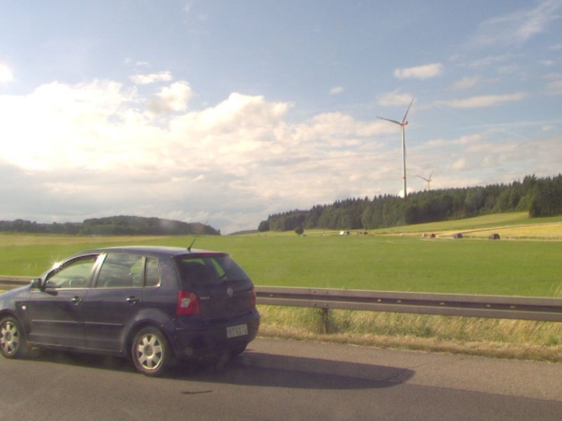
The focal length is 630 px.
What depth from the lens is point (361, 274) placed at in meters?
50.0

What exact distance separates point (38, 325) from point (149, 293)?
1879mm

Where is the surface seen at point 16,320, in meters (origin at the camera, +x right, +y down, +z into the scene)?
(-3.42, 1.38, 8.26)

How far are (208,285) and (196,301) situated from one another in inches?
9.6

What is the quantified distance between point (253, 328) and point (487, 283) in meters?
33.8

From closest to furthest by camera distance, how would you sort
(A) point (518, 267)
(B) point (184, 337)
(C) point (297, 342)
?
(B) point (184, 337) < (C) point (297, 342) < (A) point (518, 267)

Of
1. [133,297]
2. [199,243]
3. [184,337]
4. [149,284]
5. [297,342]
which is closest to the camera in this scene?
[184,337]

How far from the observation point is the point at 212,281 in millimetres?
7157

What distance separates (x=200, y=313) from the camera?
699 centimetres

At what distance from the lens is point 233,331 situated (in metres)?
7.23

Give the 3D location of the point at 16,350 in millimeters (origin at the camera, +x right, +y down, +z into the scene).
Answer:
(-3412, 1758, 8251)

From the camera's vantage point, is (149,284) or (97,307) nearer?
(97,307)

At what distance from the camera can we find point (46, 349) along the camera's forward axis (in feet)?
29.1

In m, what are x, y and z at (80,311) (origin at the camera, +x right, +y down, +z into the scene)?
(-2.40, 1.18, 7.65)

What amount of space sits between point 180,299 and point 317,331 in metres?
3.65

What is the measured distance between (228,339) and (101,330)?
1546 mm

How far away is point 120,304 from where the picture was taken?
24.0ft

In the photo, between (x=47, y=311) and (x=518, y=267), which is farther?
(x=518, y=267)

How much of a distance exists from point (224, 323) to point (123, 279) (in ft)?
5.09

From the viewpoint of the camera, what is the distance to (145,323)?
7.11 metres

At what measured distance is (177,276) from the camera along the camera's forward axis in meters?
7.08

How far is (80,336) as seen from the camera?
25.0ft

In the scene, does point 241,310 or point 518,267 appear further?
point 518,267
